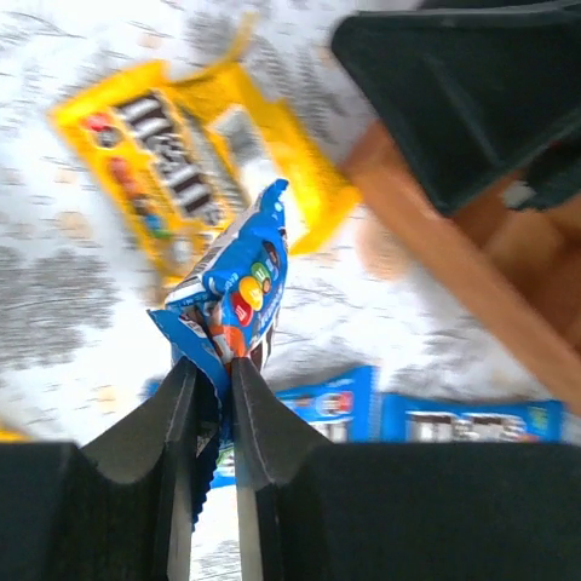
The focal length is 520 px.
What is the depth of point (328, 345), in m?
0.325
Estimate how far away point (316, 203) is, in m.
0.300
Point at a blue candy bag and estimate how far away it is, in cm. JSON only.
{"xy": [420, 420], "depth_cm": 32.9}
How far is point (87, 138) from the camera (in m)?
0.260
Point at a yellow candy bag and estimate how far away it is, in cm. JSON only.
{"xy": [185, 144], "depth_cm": 27.2}
